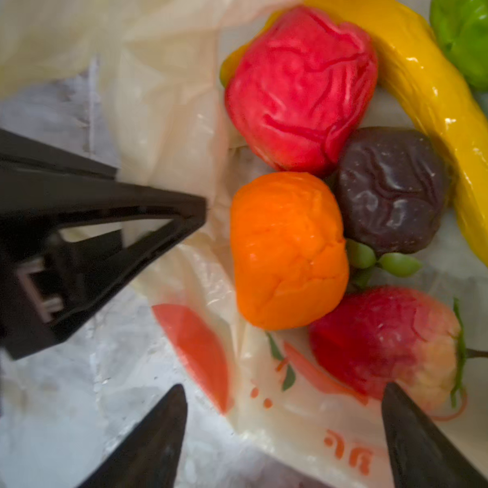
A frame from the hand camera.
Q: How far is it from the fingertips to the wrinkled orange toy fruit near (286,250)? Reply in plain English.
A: The fingertips are 4.8 cm from the wrinkled orange toy fruit near (286,250).
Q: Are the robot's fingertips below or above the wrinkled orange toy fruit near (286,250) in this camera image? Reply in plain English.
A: In the camera image, the robot's fingertips are below the wrinkled orange toy fruit near (286,250).
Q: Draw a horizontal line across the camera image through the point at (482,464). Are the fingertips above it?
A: Yes.
